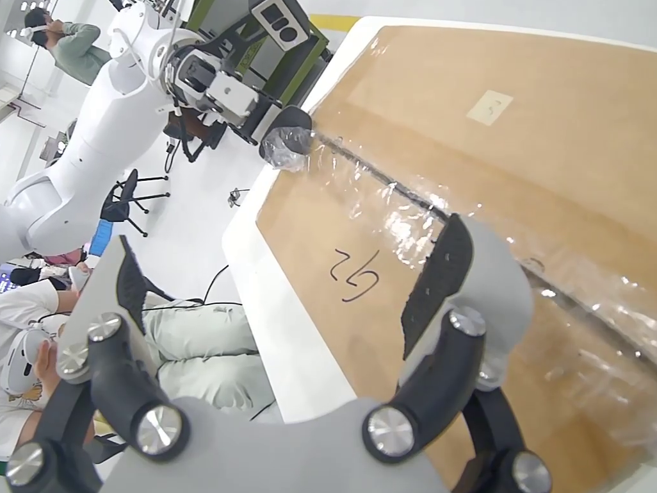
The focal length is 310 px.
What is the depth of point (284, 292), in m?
0.54
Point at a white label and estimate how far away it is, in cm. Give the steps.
Pixel: (492, 104)
Edges: (478, 120), (501, 93)
Size in the image = √((501 - 478)² + (120 - 93)²) = 35 px
Real size ≈ 2.1 cm
Depth = focal length · real size / size in the image = 310 · 2.1 / 35 = 18.6 cm
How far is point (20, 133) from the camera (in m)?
4.98
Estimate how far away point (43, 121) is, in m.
5.11
